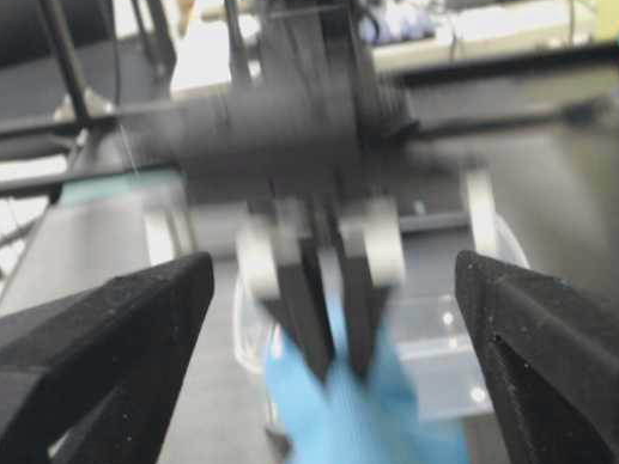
Compute the depth of the spot at pixel (570, 144) in camera coordinates. In centimeters, please. A rough figure will do.
=> Approximately 77 cm.
The spot at pixel (42, 408) is less than 16 cm from camera, true?
=> yes
Is the spot at pixel (314, 172) more distant from the camera than 30 cm?
=> no
